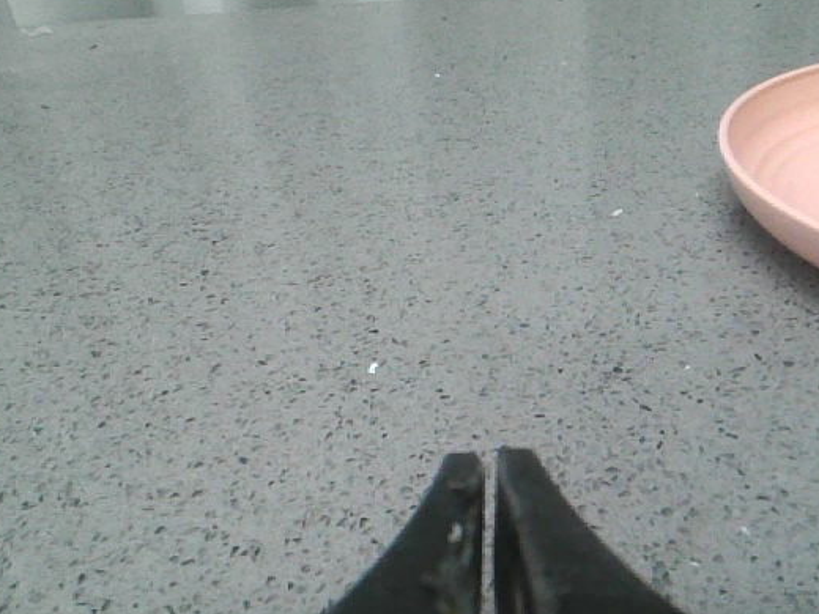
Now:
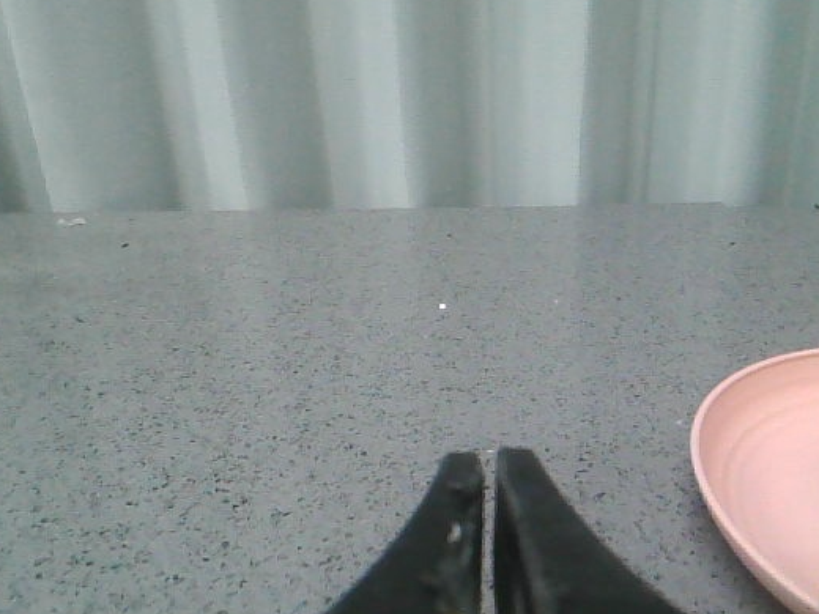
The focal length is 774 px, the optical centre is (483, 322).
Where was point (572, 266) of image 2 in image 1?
[581, 35]
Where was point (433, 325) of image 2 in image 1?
[431, 91]
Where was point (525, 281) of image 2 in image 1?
[529, 50]
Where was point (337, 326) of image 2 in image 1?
[326, 98]
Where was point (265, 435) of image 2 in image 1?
[252, 188]
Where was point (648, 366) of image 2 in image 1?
[668, 109]
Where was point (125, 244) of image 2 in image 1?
[95, 46]
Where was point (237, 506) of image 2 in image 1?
[224, 244]
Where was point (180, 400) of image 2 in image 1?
[158, 165]
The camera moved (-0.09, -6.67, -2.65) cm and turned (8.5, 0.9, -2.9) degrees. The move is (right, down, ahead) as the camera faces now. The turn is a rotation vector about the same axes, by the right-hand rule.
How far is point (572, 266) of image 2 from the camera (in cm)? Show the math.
In image 1: (581, 35)
Lens distortion: small
Corrected for the turn = (581, 35) rotated by (-8.5, -0.9, 2.9) degrees = (576, 165)
Disparity in y = 165 - 266 = -101 px
Pixels from centre = 165 - 322 = -157 px
Depth = (focal length * move down - pixels from centre * move ahead) / disparity = (774 * (-6.67) - (-157) * (-2.65)) / (-101) = (-5162.58 - 416.05) / (-101) = -5578.63 / (-101) = 55.2 cm
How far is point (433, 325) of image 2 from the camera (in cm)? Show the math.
In image 1: (431, 91)
Lens distortion: small
Corrected for the turn = (431, 91) rotated by (-8.5, -0.9, 2.9) degrees = (429, 209)
Disparity in y = 209 - 325 = -116 px
Pixels from centre = 209 - 322 = -113 px
Depth = (focal length * move down - pixels from centre * move ahead) / disparity = (774 * (-6.67) - (-113) * (-2.65)) / (-116) = (-5162.58 - 299.45) / (-116) = -5462.03 / (-116) = 47.1 cm
